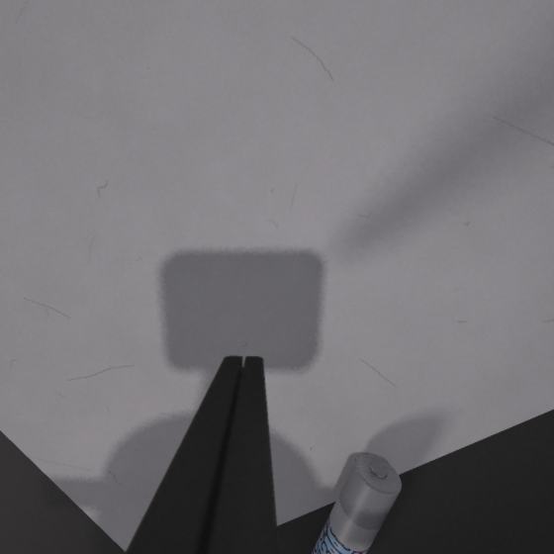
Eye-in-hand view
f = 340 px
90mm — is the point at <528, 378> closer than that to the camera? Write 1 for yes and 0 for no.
0

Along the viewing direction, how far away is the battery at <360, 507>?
Along the camera's viewing axis, the battery at <360, 507> is 124mm out.

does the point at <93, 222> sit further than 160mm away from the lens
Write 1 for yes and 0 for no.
0

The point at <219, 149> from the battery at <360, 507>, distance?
The 3D distance between the point at <219, 149> and the battery at <360, 507> comes to 135mm.

